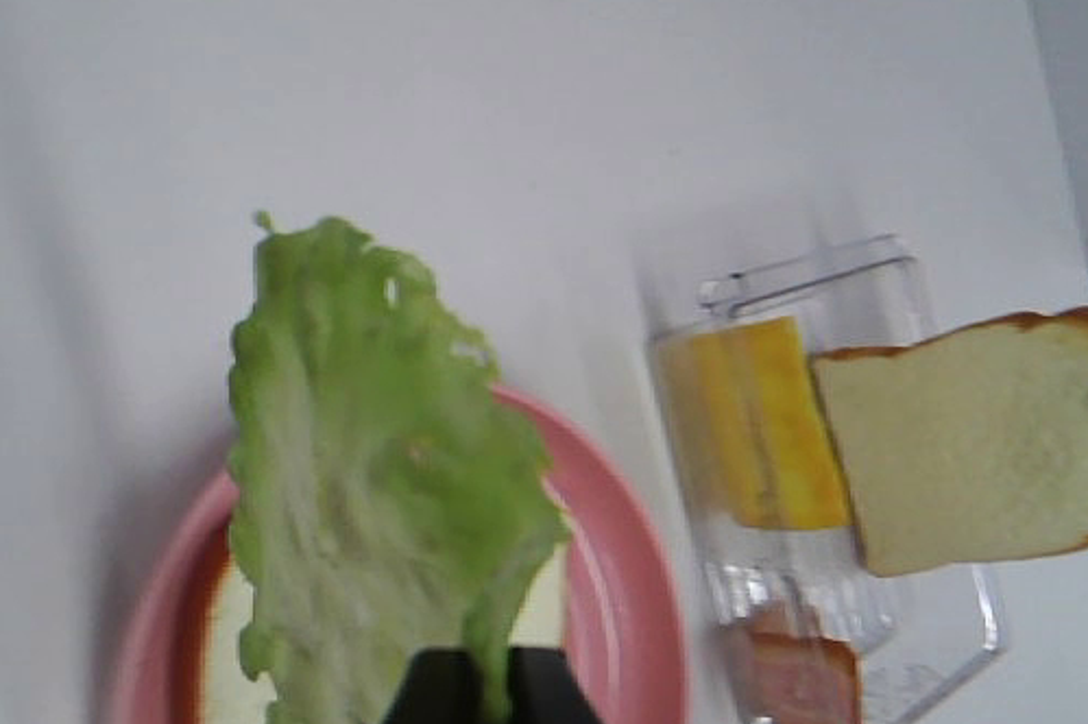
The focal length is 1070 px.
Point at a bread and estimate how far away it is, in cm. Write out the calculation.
Pixel: (1010, 437)
Endpoints: (981, 323), (1028, 556)
Size in pixels = √((1028 - 981)² + (556 - 323)²) = 238 px
True size ≈ 10.0 cm
Distance = focal length · true size / size in pixels = 1070 · 10.0 / 238 = 45.0 cm
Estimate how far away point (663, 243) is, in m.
0.47
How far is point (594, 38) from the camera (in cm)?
45.3
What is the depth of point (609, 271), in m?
0.44
